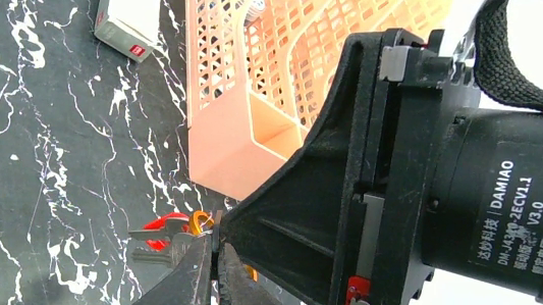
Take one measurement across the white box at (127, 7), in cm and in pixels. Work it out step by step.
True size: about 6.2 cm
Endpoints: (100, 2), (159, 13)
Size in the image = sqrt((159 - 100)^2 + (13 - 2)^2) = 60 px
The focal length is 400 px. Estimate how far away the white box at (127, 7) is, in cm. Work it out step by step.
Distance = focal length * true size / size in the image = 400 * 6.2 / 60 = 41.3 cm
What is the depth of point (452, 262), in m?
0.123
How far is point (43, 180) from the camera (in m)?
0.298
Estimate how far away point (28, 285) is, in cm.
26.3
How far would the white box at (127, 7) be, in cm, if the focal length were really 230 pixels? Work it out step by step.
Distance = focal length * true size / size in the image = 230 * 6.2 / 60 = 23.8 cm
